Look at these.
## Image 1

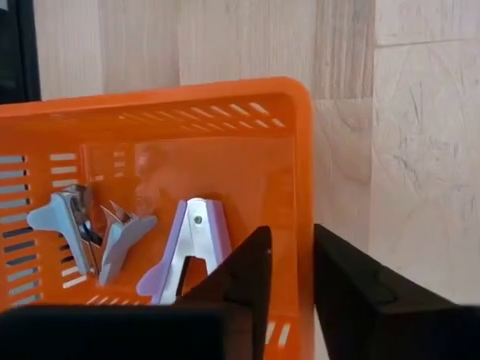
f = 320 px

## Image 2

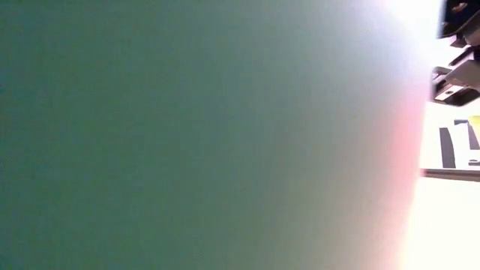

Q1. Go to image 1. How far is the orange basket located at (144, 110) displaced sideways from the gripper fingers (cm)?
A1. left: 4.8

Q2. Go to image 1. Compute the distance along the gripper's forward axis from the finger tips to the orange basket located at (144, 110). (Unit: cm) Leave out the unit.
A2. 1.5

